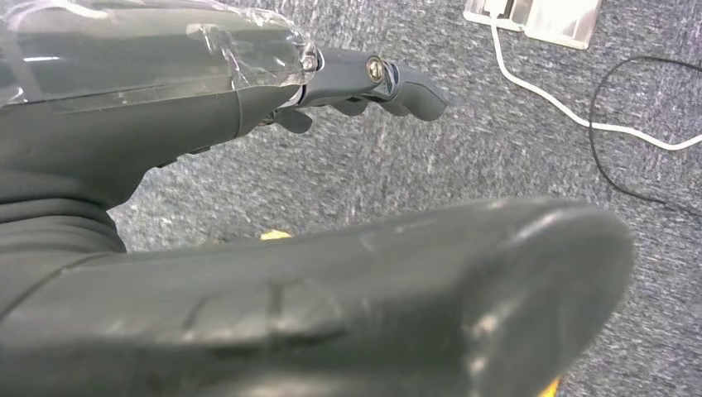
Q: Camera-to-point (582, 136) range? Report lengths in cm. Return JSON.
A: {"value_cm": 37.9}
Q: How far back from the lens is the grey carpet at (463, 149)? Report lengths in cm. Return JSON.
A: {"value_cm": 37.7}
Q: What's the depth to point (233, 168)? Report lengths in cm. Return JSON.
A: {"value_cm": 37.3}
